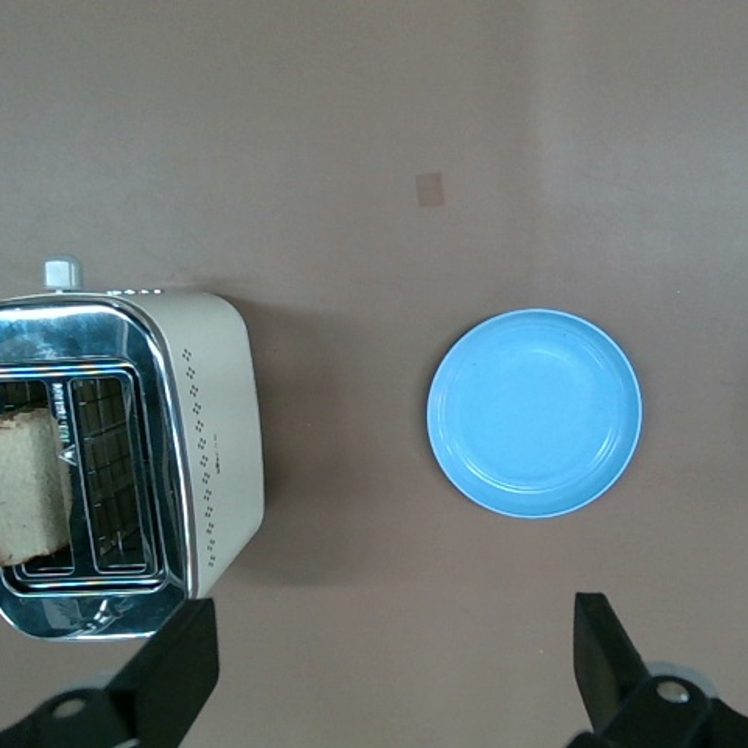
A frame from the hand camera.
1. Am I supposed to move up or down in my camera frame to point at the plate at (535, 393)?
Up.
2. The plate at (535, 393) is on the left or the right of the end effector?
Right.
3. In tool terms, how much left/right and up/down until the tool tip points at the toaster at (141, 373), in inches? No need to be exact.
Left: 7 inches, up: 2 inches.
4. how far do I still have to push forward to be even with the toaster at (141, 373)
Answer in inches. No need to be exact.
9 inches.
